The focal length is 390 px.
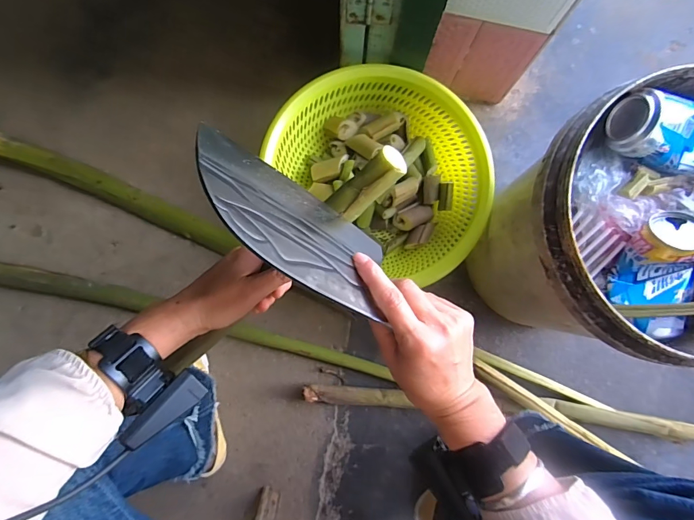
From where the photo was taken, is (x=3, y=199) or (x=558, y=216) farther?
(x=3, y=199)

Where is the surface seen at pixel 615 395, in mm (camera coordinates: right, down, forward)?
(501, 252, 725)

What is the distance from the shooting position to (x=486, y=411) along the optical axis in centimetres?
31.8

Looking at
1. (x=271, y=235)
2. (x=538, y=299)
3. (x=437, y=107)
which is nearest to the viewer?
(x=271, y=235)

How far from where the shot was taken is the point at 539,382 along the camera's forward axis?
0.70 metres

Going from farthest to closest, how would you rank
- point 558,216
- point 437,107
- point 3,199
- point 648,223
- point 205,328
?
point 3,199 > point 437,107 > point 648,223 > point 558,216 > point 205,328

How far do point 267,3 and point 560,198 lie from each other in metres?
0.72

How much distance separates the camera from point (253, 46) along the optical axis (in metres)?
0.80

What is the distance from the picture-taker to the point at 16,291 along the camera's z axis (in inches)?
28.56

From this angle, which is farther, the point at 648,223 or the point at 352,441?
the point at 352,441

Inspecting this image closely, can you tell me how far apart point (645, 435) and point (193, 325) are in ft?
2.65

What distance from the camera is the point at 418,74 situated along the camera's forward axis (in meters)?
0.61

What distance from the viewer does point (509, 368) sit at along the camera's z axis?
2.286ft

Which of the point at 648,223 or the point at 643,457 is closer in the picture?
the point at 648,223

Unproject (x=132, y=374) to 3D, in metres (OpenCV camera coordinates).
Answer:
(-0.164, 0.088, 0.305)

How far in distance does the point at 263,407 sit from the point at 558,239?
0.56 m

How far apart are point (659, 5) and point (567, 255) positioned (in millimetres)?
790

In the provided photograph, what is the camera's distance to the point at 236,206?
9.26 inches

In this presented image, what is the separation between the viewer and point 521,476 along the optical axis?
291 mm

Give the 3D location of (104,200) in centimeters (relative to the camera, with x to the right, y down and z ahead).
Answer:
(-45.0, -11.1, 74.1)

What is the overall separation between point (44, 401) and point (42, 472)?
48 mm

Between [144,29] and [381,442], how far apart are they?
91.4cm

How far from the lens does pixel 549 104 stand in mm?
767
